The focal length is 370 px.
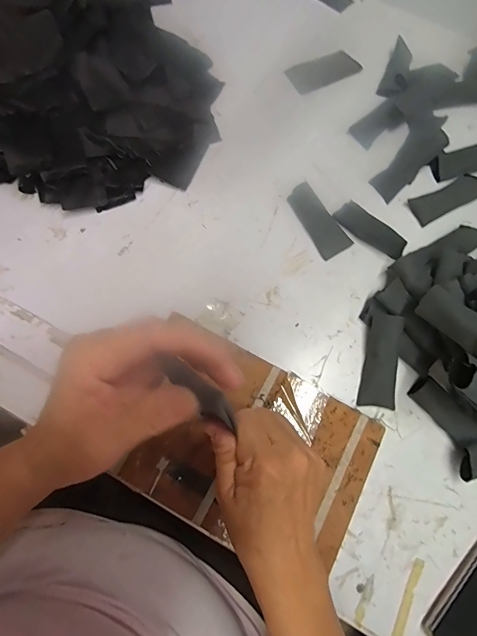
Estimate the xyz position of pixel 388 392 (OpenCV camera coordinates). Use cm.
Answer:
(17.1, 8.4, 42.2)

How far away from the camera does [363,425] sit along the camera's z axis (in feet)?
1.338

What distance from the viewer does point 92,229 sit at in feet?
1.595

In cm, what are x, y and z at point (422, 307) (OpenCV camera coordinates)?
(19.0, -1.1, 37.8)

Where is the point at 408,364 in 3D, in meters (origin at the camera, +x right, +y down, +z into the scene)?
(0.202, 0.054, 0.440)

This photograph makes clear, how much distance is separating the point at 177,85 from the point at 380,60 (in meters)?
0.343

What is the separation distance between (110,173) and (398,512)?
524mm

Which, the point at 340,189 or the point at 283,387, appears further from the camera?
the point at 340,189

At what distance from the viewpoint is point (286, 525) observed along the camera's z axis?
234 mm

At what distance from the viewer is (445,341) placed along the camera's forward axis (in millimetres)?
388

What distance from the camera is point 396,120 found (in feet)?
1.809

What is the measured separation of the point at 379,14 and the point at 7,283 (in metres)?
0.743

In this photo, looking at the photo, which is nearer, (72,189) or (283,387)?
(283,387)

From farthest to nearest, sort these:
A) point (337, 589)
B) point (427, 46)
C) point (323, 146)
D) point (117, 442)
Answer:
point (427, 46) → point (323, 146) → point (337, 589) → point (117, 442)

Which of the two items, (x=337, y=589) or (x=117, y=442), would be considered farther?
(x=337, y=589)

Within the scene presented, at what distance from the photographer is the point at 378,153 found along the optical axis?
53.7 cm

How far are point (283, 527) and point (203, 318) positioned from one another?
0.259 metres

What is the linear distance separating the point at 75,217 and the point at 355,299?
14.91 inches

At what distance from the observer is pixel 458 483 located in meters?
0.401

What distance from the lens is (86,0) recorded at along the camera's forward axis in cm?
44.1

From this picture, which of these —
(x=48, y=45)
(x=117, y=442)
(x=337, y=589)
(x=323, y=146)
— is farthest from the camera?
(x=323, y=146)

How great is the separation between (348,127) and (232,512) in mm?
545

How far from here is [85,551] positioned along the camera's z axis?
0.354 metres
